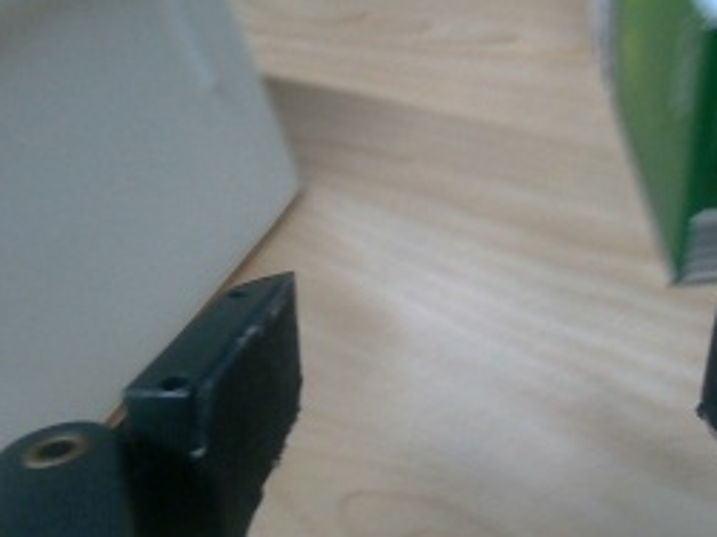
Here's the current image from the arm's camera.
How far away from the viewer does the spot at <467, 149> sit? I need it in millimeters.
255 mm
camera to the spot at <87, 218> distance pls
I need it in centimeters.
18.2 cm
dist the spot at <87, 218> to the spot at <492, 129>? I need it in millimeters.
158 mm
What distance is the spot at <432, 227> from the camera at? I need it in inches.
9.1 in
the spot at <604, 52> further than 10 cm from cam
yes
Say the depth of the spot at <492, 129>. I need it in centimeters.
25.9 cm
